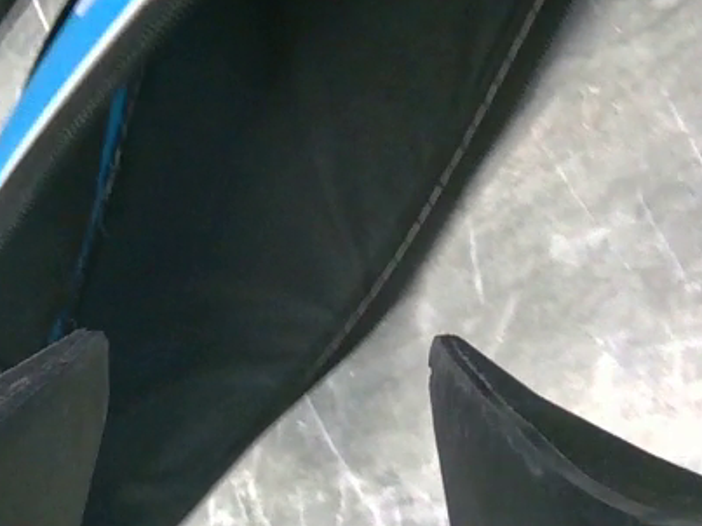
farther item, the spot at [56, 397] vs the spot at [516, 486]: spot at [56, 397]
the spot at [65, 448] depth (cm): 11.8
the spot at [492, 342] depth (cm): 31.4
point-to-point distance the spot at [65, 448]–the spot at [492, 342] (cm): 22.1
